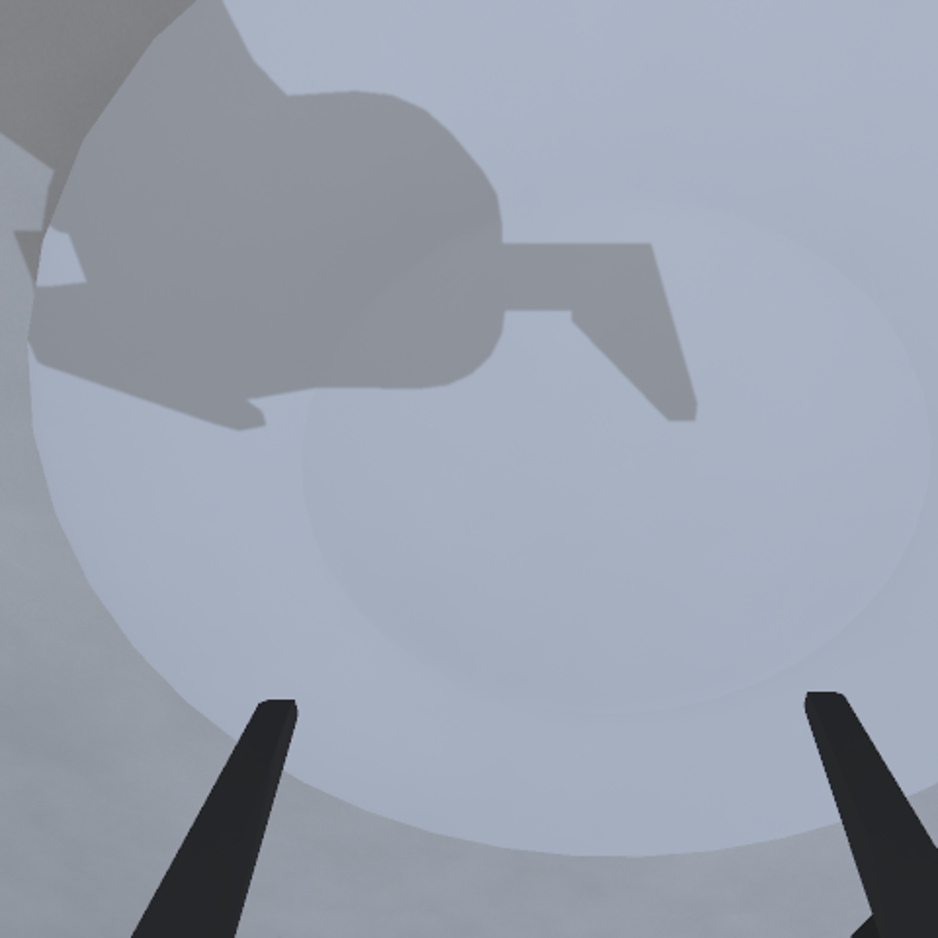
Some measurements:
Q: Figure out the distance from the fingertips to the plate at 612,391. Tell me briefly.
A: Close to 0.073 metres.
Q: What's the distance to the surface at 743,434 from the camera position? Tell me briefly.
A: About 0.182 metres.
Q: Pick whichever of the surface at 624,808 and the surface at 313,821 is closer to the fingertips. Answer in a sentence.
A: I'd say the surface at 624,808.
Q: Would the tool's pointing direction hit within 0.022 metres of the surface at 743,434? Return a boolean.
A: False
